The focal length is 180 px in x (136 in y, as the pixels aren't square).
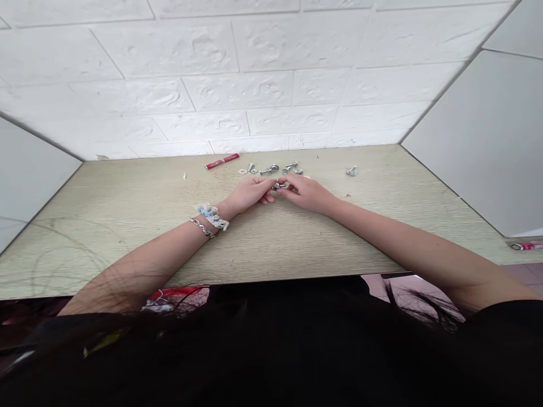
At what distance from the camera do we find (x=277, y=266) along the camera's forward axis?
0.901ft

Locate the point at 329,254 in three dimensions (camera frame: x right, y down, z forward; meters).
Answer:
(0.093, 0.108, 0.288)

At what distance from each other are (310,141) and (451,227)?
379mm

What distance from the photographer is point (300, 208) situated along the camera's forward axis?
34.6 cm

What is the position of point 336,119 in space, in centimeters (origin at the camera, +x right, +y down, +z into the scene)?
(15.1, -25.7, 42.2)

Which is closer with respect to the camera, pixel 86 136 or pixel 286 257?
pixel 286 257

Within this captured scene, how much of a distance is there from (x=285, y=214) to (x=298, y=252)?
0.308 ft

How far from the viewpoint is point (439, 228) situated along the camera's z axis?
320 mm

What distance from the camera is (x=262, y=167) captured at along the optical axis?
441 mm

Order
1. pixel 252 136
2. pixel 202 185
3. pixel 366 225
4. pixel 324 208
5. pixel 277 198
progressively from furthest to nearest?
pixel 252 136, pixel 202 185, pixel 277 198, pixel 324 208, pixel 366 225

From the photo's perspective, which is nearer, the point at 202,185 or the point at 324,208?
the point at 324,208

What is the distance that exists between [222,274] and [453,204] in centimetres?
46.1

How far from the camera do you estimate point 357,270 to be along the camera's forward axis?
0.27 metres

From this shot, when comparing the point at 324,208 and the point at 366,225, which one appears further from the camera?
the point at 324,208

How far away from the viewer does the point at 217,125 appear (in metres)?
0.41

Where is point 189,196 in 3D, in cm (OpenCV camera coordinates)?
(-17.5, -1.9, 38.1)

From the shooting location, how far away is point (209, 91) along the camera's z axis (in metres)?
0.34

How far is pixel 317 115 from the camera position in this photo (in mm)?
409

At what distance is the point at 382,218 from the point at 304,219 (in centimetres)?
12.3

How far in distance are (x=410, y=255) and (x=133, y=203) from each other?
0.50m

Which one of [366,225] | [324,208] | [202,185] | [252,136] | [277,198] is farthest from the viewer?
[252,136]

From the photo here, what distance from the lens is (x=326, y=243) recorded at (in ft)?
0.99

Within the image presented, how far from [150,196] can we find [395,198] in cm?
51.6
